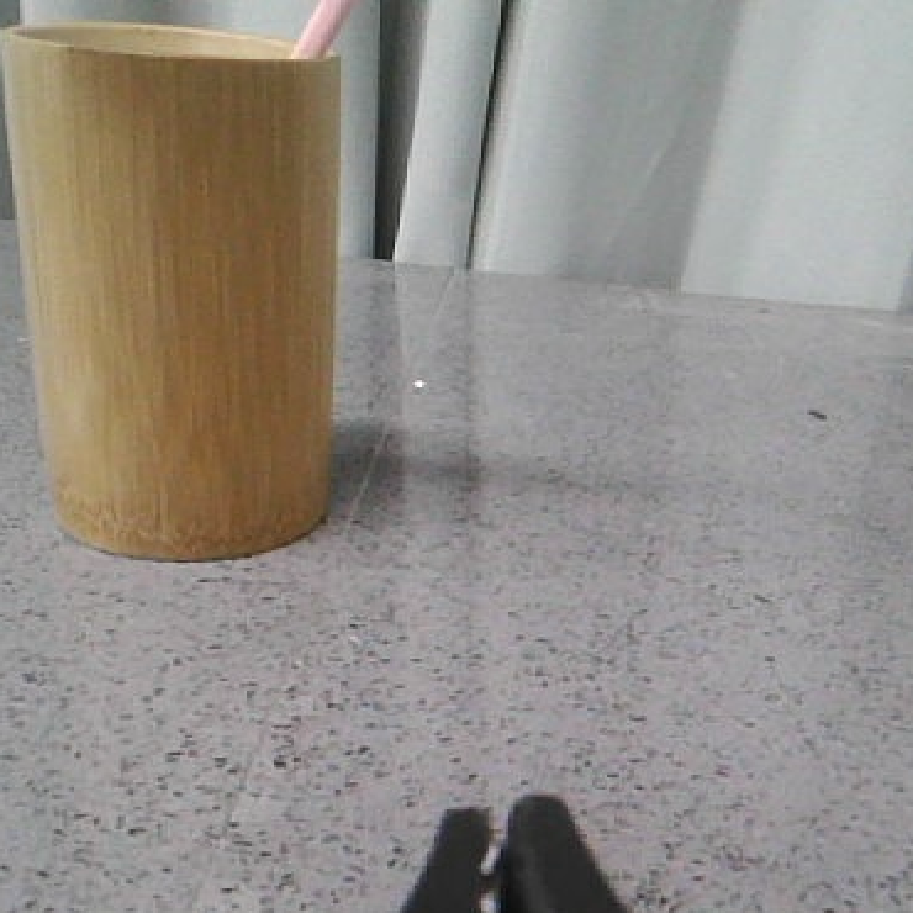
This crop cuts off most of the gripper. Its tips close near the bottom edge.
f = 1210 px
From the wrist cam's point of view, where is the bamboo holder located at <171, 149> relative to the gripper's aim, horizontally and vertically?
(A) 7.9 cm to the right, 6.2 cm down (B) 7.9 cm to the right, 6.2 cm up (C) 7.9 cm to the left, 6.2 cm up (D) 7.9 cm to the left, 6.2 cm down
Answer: C
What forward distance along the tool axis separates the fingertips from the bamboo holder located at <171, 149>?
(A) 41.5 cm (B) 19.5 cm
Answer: B
